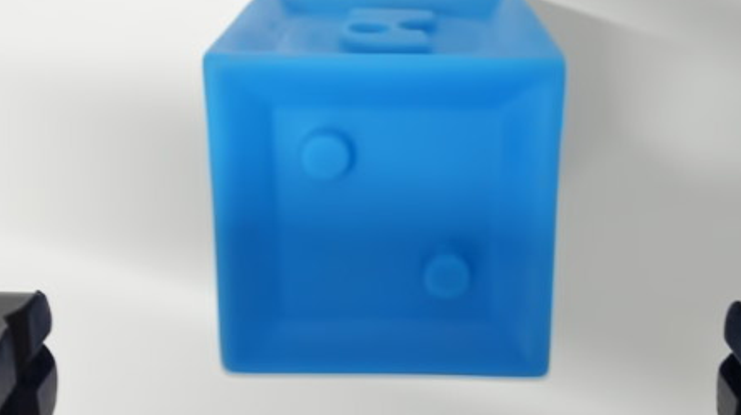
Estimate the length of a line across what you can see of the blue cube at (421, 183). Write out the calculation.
Real size ≈ 5.2 cm
Endpoints: (214, 181), (557, 185)
Size in pixels = √((557 - 214)² + (185 - 181)²) = 343 px
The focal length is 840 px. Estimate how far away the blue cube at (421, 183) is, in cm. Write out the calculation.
Depth = focal length · real size / size in pixels = 840 · 5.2 / 343 = 12.7 cm
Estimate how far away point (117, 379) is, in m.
0.195
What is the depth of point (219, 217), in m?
0.128
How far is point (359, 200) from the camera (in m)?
0.131
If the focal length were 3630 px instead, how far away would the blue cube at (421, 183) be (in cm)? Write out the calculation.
Depth = focal length · real size / size in pixels = 3630 · 5.2 / 343 = 55.0 cm
